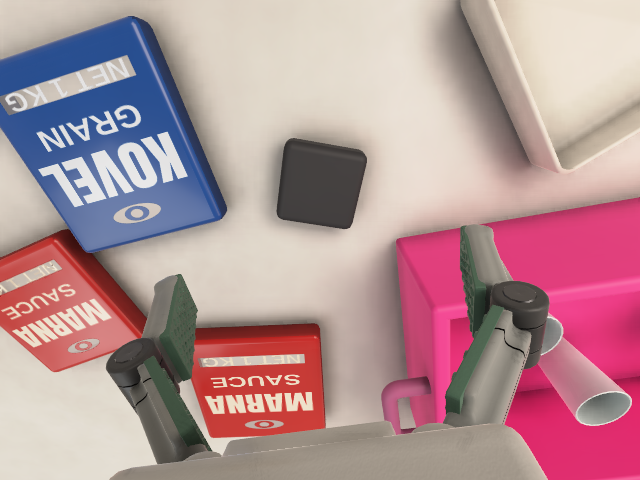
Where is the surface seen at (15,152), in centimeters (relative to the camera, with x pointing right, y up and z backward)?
(-30.6, 8.8, -30.8)

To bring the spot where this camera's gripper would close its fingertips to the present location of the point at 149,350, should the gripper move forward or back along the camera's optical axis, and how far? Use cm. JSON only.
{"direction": "back", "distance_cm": 5.1}

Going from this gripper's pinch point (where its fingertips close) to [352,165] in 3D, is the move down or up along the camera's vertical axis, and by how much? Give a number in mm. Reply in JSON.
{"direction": "up", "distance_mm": 85}

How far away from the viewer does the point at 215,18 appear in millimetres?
261

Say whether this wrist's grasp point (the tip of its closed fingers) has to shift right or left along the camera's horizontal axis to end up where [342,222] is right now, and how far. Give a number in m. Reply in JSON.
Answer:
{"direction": "right", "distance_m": 0.023}

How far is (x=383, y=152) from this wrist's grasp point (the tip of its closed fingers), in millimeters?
196

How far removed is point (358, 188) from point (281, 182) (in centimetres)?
7.5

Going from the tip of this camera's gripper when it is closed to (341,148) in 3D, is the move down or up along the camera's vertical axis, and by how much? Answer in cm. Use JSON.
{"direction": "up", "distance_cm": 10.1}

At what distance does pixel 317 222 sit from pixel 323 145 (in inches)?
2.96

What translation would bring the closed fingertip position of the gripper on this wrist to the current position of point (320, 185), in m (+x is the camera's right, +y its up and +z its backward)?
(0.000, 0.068, -0.137)

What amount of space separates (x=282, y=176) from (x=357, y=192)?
74 mm

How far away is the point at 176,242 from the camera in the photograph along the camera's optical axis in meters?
0.354

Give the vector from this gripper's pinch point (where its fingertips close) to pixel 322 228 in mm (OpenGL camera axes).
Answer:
(2, 29, -190)

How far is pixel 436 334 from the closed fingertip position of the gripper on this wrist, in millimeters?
144

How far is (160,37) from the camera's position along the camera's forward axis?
0.874 ft

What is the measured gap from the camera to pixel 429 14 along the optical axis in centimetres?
26.1

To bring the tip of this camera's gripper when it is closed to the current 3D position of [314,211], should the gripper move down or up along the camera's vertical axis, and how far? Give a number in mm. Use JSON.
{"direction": "up", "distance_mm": 44}

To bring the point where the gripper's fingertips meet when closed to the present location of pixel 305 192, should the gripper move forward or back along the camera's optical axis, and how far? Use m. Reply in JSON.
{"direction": "forward", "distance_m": 0.140}

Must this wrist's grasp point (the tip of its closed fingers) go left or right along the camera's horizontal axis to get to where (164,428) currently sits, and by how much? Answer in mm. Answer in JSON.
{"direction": "left", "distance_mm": 41}

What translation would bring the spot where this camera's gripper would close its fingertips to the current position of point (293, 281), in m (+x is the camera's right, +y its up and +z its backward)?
(-0.033, -0.036, -0.221)
